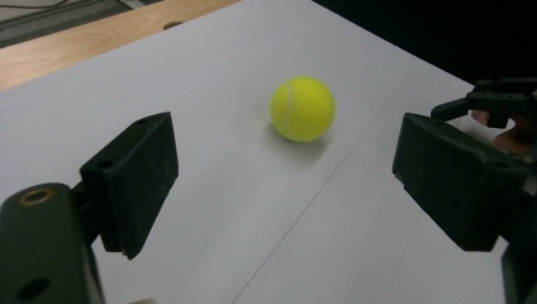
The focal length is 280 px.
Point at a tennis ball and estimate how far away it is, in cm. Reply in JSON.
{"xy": [303, 104], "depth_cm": 25.6}
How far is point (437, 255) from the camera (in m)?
0.252
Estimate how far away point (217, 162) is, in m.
0.268
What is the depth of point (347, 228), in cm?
25.1
